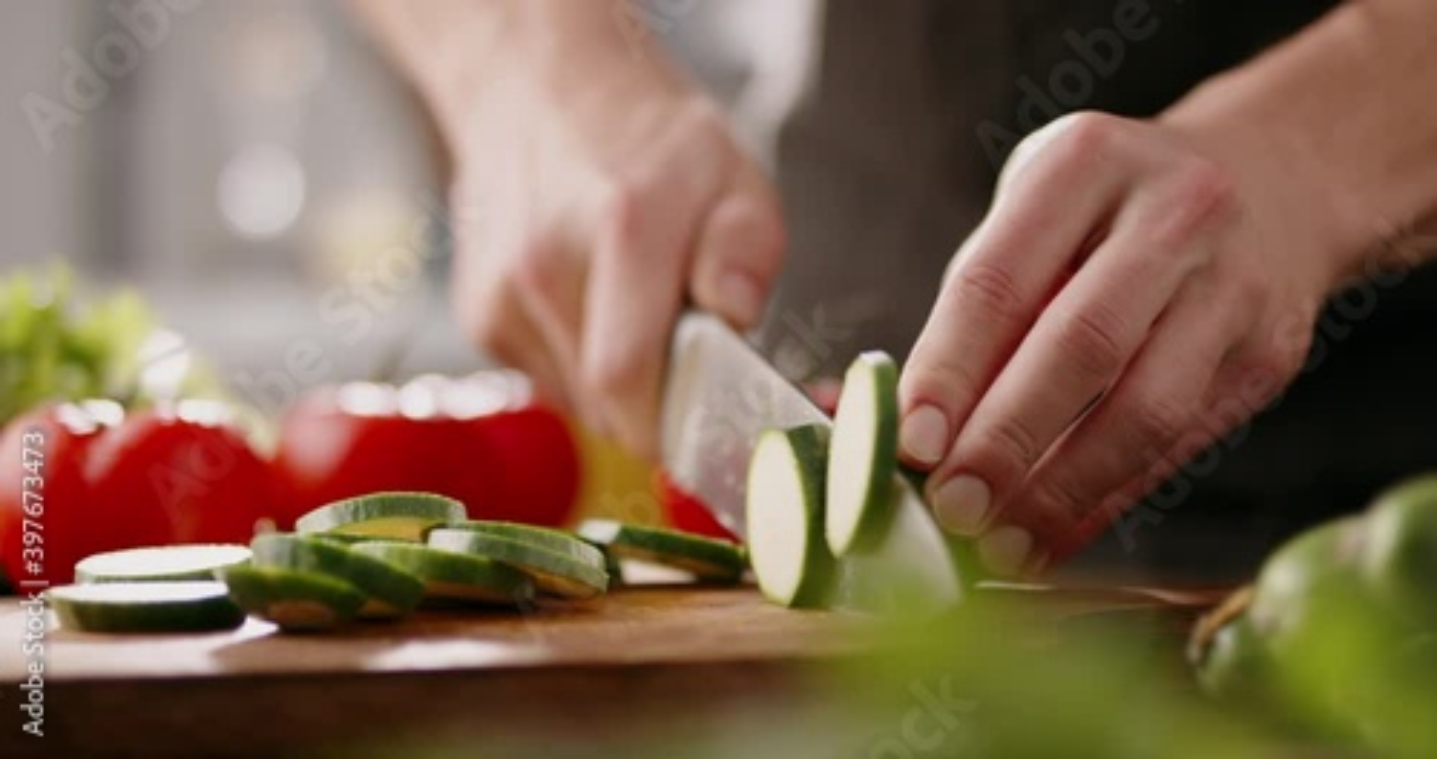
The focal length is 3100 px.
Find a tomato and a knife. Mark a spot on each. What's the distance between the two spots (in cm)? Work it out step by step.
Tomato: pixel (432, 447), depth ≈ 88.1 cm
Knife: pixel (731, 432), depth ≈ 76.5 cm
Offset across the image ≈ 8.5 cm
Depth offset = 88.1 − 76.5 = 11.6 cm
Total distance = √(offset across the image² + depth offset²) = √(8.5² + 11.6²) = 14.4 cm
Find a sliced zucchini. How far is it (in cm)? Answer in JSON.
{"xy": [863, 455], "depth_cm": 63.0}
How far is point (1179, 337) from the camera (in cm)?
68.1
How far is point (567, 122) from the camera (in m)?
0.903
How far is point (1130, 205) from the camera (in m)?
0.678
